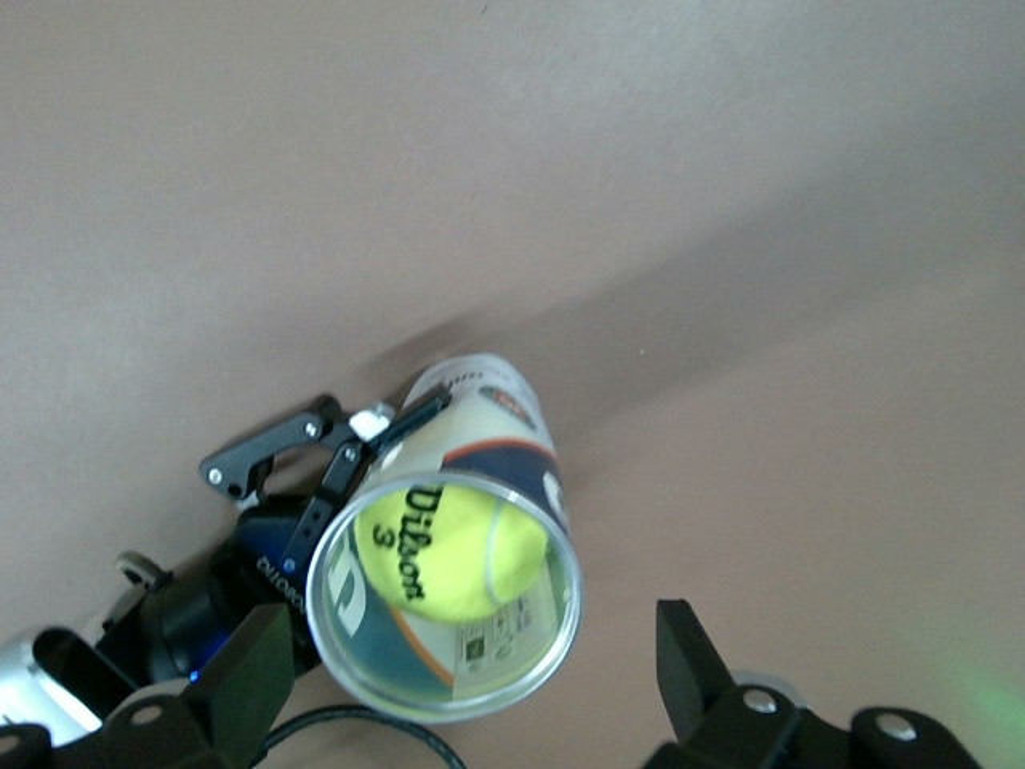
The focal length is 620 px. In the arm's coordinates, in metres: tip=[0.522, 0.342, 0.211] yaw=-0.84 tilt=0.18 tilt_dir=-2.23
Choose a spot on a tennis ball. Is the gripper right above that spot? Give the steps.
Tennis ball: at (450, 551)
Spot straight below the gripper: (477, 541)
Error right in the image ≈ -0.008 m
Error up in the image ≈ -0.005 m
Image right, in the arm's axes = (cos(yaw), sin(yaw)) = (cos(-0.84), sin(-0.84)) = (0.667, -0.745)
Image up, in the arm's axes = (-sin(yaw), cos(yaw)) = (0.745, 0.667)
Move = error right × image right + error up × image up = -0.008 × (0.667, -0.745) + (-0.005) × (0.745, 0.667) = (-0.009, 0.003) m
New position = tip + move = (0.522, 0.342) + (-0.009, 0.003) = (0.513, 0.345) m
Length of the move = √((-0.009)² + 0.003²) = 0.009 m
Lined up (within 0.02 m)? 0.009 < 0.02, so yes
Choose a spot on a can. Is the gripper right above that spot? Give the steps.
Can: at (425, 672)
Spot straight below the gripper: (477, 541)
Error right in the image ≈ -0.019 m
Error up in the image ≈ -0.051 m
Image right, in the arm's axes = (cos(yaw), sin(yaw)) = (cos(-0.84), sin(-0.84)) = (0.667, -0.745)
Image up, in the arm's axes = (-sin(yaw), cos(yaw)) = (0.745, 0.667)
Move = error right × image right + error up × image up = -0.019 × (0.667, -0.745) + (-0.051) × (0.745, 0.667) = (-0.051, -0.020) m
New position = tip + move = (0.522, 0.342) + (-0.051, -0.020) = (0.471, 0.322) m
Length of the move = √((-0.051)² + (-0.020)²) = 0.055 m
Lined up (within 0.02 m)? 0.055 ≥ 0.02, so no
